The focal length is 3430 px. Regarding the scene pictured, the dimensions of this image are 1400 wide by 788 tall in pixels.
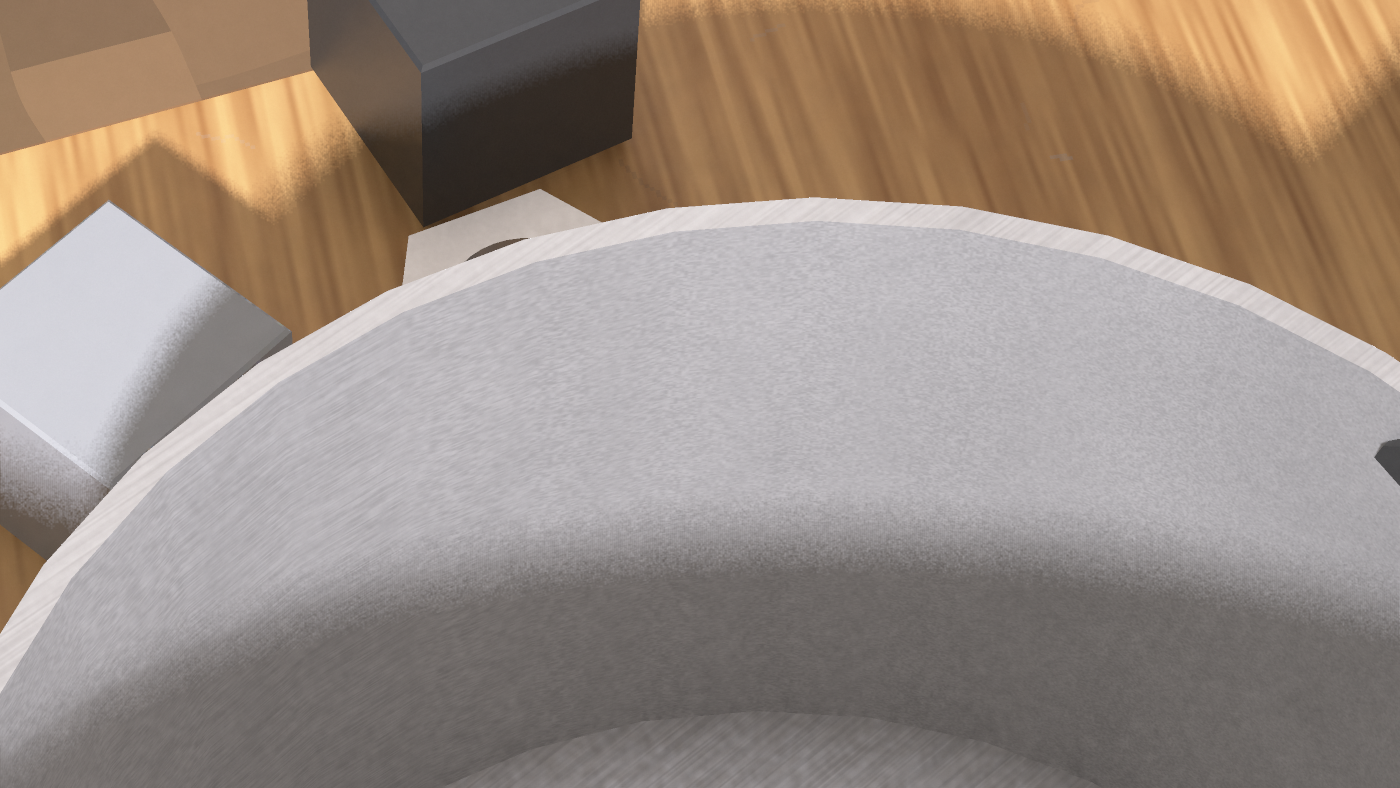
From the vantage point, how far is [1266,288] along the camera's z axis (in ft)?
1.510

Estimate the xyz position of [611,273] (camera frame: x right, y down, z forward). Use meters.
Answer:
(-0.009, -0.012, 0.341)

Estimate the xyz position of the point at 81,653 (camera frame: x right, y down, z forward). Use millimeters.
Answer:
(-58, 24, 320)

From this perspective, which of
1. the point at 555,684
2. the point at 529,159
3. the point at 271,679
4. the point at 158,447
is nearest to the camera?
the point at 158,447

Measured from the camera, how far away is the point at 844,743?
0.411 meters

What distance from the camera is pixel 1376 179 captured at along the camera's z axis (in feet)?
1.550

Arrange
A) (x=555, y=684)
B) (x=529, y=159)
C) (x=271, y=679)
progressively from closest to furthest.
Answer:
(x=271, y=679)
(x=555, y=684)
(x=529, y=159)

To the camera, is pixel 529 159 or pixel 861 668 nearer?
pixel 861 668

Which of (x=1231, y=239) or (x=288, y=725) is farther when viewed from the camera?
(x=1231, y=239)

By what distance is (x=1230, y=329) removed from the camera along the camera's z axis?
1.116 feet

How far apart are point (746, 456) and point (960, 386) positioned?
0.026 metres

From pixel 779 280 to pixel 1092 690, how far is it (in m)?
0.076

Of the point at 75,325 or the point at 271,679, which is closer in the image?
the point at 271,679

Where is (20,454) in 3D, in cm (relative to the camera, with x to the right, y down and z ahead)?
(-8.1, 0.7, 40.6)

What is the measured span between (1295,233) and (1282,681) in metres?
0.108

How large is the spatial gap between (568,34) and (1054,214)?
7.3cm

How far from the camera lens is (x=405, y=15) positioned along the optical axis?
0.437m

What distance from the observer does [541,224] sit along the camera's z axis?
0.438 m

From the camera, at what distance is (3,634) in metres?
0.307

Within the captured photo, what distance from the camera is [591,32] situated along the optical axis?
1.460 ft

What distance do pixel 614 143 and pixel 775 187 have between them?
0.023 m

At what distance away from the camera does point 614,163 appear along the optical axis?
0.467 metres

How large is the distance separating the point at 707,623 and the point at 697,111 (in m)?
0.101
